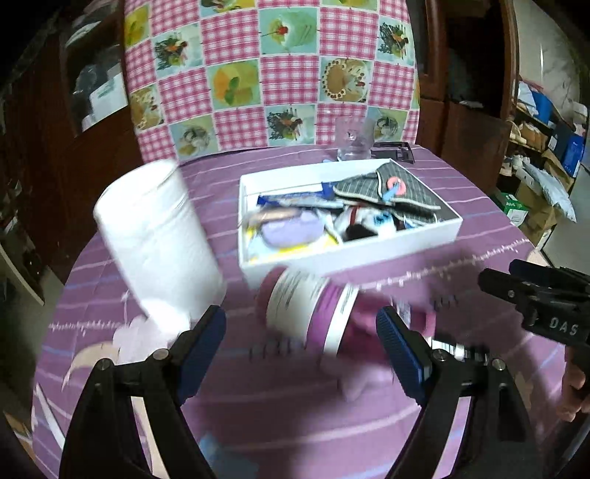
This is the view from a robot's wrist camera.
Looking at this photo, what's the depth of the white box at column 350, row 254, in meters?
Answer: In this image, the depth of the white box at column 350, row 254 is roughly 0.220 meters.
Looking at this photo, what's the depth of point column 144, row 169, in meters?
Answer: In this image, the depth of point column 144, row 169 is roughly 0.155 meters.
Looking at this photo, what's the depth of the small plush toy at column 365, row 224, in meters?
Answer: In this image, the depth of the small plush toy at column 365, row 224 is roughly 0.225 meters.
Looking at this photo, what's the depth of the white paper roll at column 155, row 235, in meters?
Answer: In this image, the depth of the white paper roll at column 155, row 235 is roughly 0.135 meters.
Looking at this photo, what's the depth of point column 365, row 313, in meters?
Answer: In this image, the depth of point column 365, row 313 is roughly 0.141 meters.
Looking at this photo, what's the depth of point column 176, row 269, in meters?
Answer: In this image, the depth of point column 176, row 269 is roughly 0.163 meters.
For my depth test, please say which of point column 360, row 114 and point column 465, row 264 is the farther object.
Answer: Between point column 360, row 114 and point column 465, row 264, the object deeper in the scene is point column 360, row 114.
